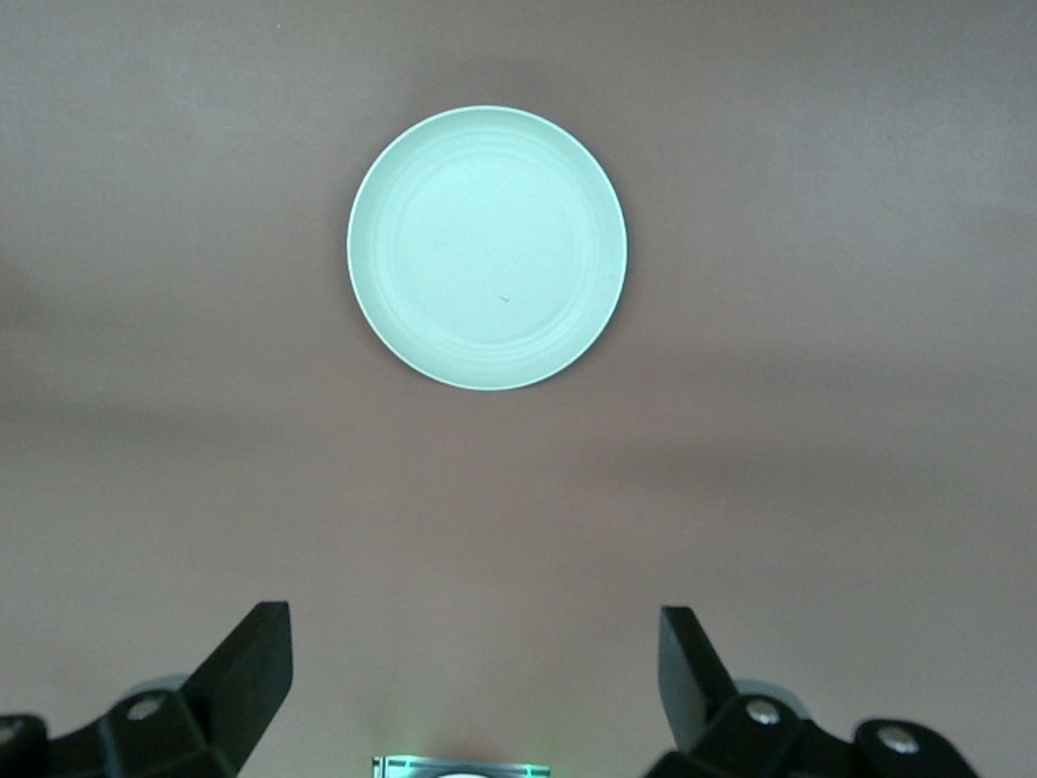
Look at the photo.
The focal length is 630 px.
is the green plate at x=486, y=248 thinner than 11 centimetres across Nope.
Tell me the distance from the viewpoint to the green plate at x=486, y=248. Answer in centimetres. Its depth is about 52.1 centimetres.
